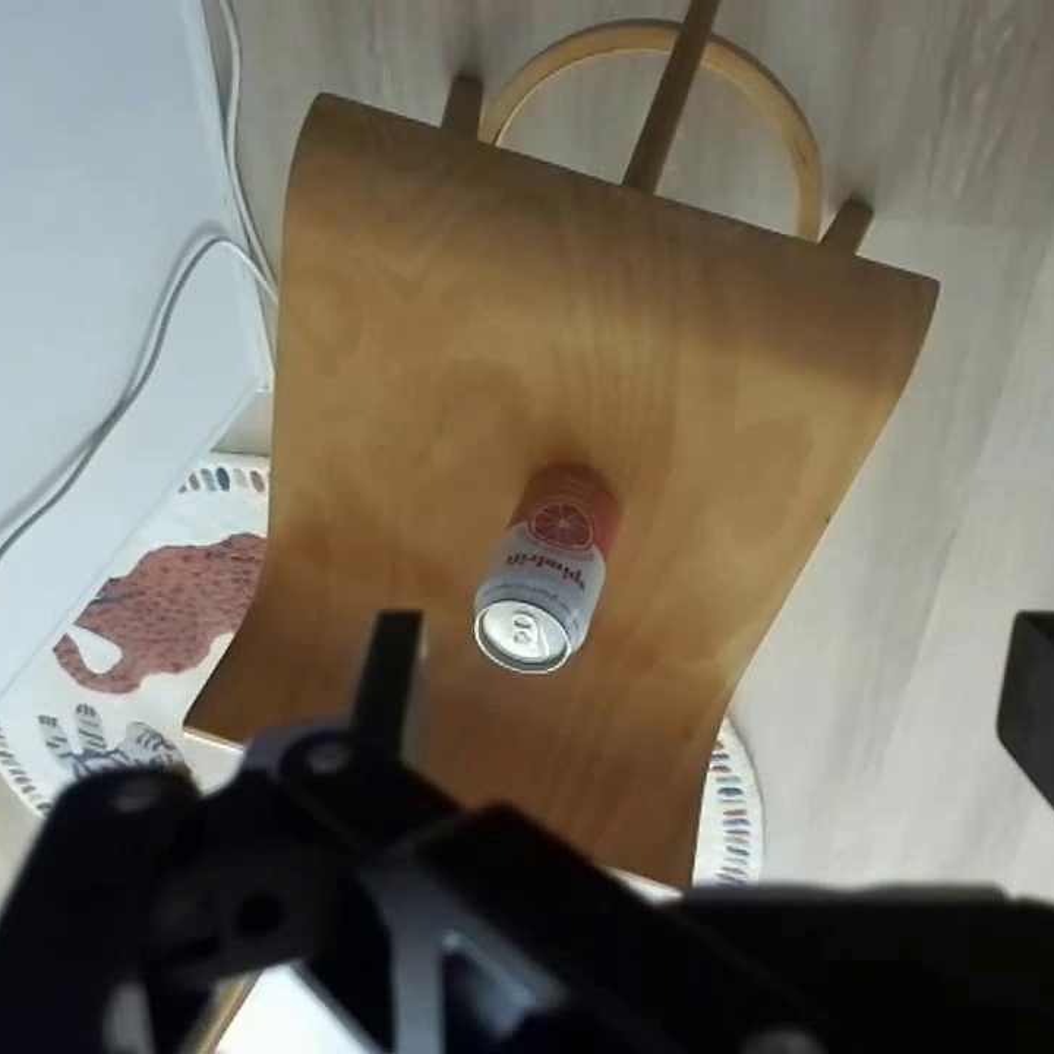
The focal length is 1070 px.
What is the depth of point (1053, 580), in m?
1.366
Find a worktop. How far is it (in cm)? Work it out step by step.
Location: (442, 322)
Edges: (275, 406), (796, 578)
Size in pixels = √((796 − 275)² + (578 − 406)²) = 549 px
Physical size ≈ 34.3 cm
Depth = focal length × physical size ÷ size in pixels = 1070 × 34.3 ÷ 549 = 66.9 cm
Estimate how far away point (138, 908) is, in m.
0.092
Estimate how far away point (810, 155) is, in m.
0.955
